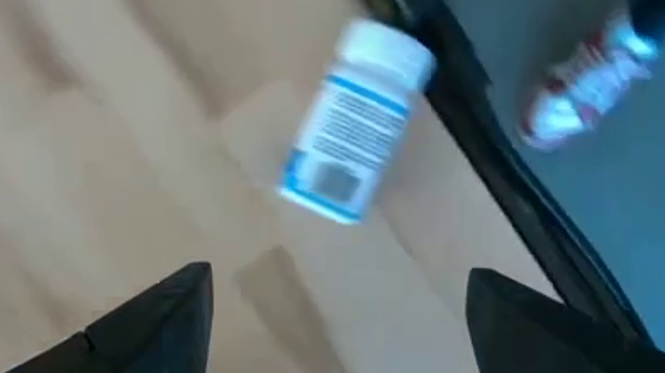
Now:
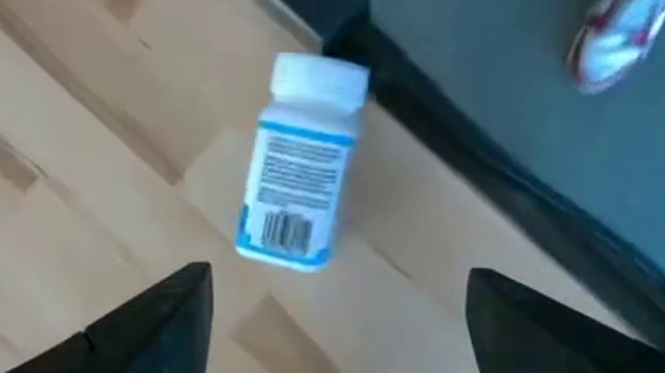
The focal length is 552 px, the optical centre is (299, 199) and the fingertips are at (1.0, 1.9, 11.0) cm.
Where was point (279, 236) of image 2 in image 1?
[327, 185]
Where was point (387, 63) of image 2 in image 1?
[457, 53]
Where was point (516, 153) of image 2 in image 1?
[531, 163]
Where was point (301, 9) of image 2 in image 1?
out of view
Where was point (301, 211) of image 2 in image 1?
[353, 166]
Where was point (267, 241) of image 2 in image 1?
[315, 188]
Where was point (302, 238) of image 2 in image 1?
[348, 192]
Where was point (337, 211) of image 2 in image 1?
[381, 175]
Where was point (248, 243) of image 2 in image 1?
[294, 186]
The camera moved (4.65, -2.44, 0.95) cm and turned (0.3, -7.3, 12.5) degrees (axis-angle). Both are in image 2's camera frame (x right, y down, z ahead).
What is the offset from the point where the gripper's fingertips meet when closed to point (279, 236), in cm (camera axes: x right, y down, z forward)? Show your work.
Match in image 1: (327, 185)
Lens distortion: small
With the camera's turn undone = (327, 185) rotated by (-0.3, 7.3, -12.5) degrees = (394, 174)
Disparity in x = 394 − 279 = 115 px
Pixels from centre = 394 − 299 = 95 px
Depth = (focal length × move right − pixels from centre × move ahead) / disparity = (552 × 4.65 − 95 × 0.95) / 115 = (2566.8 − 90.25) / 115 = 2476.55 / 115 = 21.5 cm
Right of the camera = (x − centre x) × depth / focal length = (279 − 299) × 21.5 / 552 = -0.8 cm
Down from the camera = (y − centre y) × depth / focal length = (236 − 199) × 21.5 / 552 = 1.4 cm
Offset = (right, down, depth) − fingertips = (-0.8, 1.4, 21.5) − (1.0, 1.9, 11.0) = (-1.8, -0.5, 10.5) cm
Would closing now pinch that exact spot? no
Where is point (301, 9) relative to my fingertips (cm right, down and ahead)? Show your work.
Match in image 1: out of view, so can't triangulate
Depth ≈ 20.2 cm
Right of the camera = (x − centre x) × depth / focal length = (301 − 299) × 20.2 / 552 = 0.1 cm
Down from the camera = (y − centre y) × depth / focal length = (9 − 199) × 20.2 / 552 = -7.0 cm
Offset = (right, down, depth) − fingertips = (0.1, -7.0, 20.2) − (1.0, 1.9, 11.0) = (-0.9, -8.9, 9.2) cm
Would closing now pinch that exact spot? no
